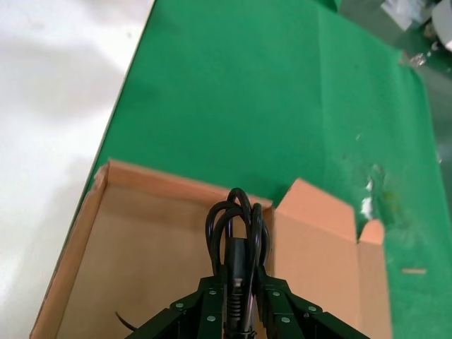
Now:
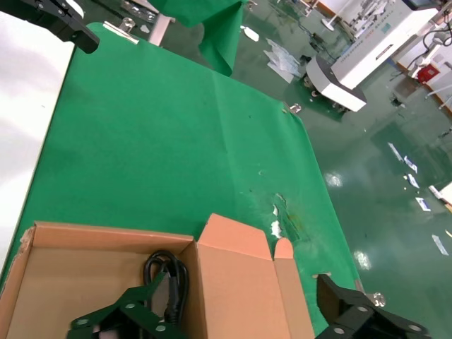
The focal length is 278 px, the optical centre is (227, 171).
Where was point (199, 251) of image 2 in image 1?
[276, 220]
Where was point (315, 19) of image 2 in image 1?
out of view
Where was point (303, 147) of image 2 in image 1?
[418, 112]
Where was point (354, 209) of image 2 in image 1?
out of view
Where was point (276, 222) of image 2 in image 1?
[368, 198]
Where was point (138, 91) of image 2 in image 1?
[229, 24]
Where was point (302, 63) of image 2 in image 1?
[428, 4]
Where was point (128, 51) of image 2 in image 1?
out of view
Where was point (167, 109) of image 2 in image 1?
[259, 48]
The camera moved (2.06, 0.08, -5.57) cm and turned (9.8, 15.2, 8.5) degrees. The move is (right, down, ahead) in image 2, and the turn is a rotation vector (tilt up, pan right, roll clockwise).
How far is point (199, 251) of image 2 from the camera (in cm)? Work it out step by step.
In image 1: (276, 220)
Lens distortion: small
With the camera's turn undone = (276, 220) rotated by (-9.8, -15.2, -8.5) degrees = (213, 267)
Disparity in y = 267 - 251 = 16 px
Pixels from centre = 267 - 171 = 96 px
Depth = (focal length * move down - pixels from centre * move ahead) / disparity = (278 * 0.08 - 96 * (-5.57)) / 16 = (22.24 - (-534.72)) / 16 = 556.96 / 16 = 34.8 cm
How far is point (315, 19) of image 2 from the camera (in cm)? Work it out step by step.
In image 1: out of view, so can't triangulate
Estimated depth ≈ 490.2 cm
